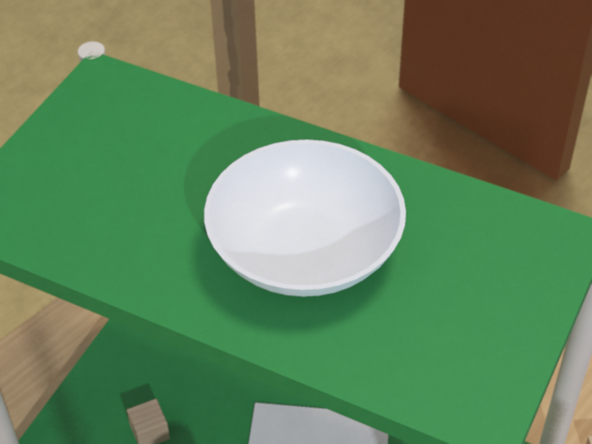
What's the distance between the surface at [570, 436] and the bowl at pixel [305, 217]?
[A] 65.6 centimeters
[B] 36.1 centimeters
[C] 119.4 centimeters
=> B
How do the cube at pixel [148, 423] and the bowl at pixel [305, 217] compare, which is closer to the camera?
[A] the cube
[B] the bowl
=> B
the depth at the surface at [216, 160]?
[A] 48.4 centimeters
[B] 77.4 centimeters
=> B
How far is the surface at [359, 41] from where the picture was taken?
[A] 246.1 centimeters
[B] 1474.0 centimeters
[C] 811.7 centimeters
[D] 446.9 centimeters
=> A
How much distance separates the camera from the surface at [173, 68]?
[A] 241.3 centimeters
[B] 1952.1 centimeters
[C] 972.4 centimeters
[D] 484.4 centimeters
=> A
